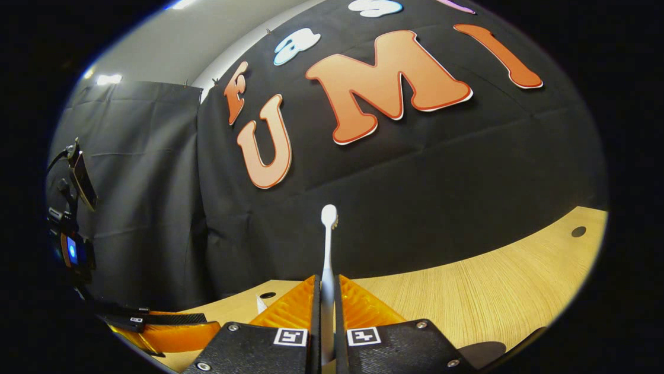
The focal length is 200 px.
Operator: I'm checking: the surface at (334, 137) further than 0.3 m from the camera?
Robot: yes
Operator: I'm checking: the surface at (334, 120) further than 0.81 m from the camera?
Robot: no
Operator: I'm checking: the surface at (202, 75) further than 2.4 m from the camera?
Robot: no
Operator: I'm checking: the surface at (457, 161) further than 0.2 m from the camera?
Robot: yes
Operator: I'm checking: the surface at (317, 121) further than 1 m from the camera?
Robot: no
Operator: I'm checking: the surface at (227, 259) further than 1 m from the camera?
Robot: no
